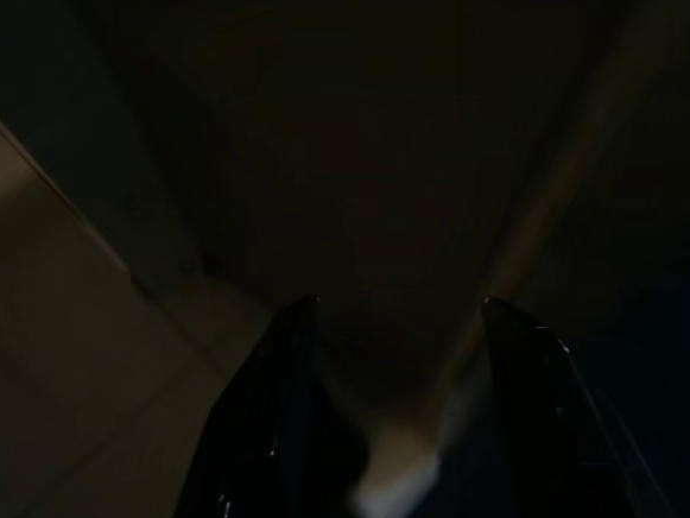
(1) What's the camera depth reading for the spot at pixel column 1, row 412? (Unit: inches)
Solution: 32.1 inches
(2) I'd like to know which is nearer the camera: the spot at pixel column 127, row 302 or the spot at pixel column 394, row 430.
Solution: the spot at pixel column 394, row 430
(3) Please tell me the depth of the spot at pixel column 154, row 311 as seen from the camera. (Unit: inches)
Solution: 34.4 inches
(4) From where this photo was taken, how far away is the spot at pixel column 12, row 449? (Unit: inches)
Solution: 31.5 inches
